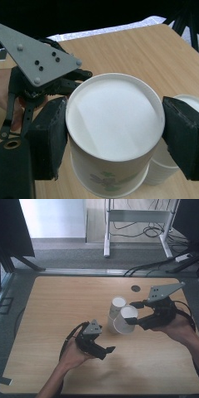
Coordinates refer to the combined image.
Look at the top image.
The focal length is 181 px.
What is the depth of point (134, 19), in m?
1.531
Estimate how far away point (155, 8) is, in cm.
152.2
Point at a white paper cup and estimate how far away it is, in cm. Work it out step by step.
Pixel: (114, 133)
Opposite edges: (71, 141), (164, 128)
Size in pixels = sqrt((164 - 71)^2 + (141 - 128)^2) = 94 px
Real size: about 4.5 cm
Distance = focal length * real size / size in pixels = 181 * 4.5 / 94 = 8.7 cm
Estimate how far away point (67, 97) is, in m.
0.269
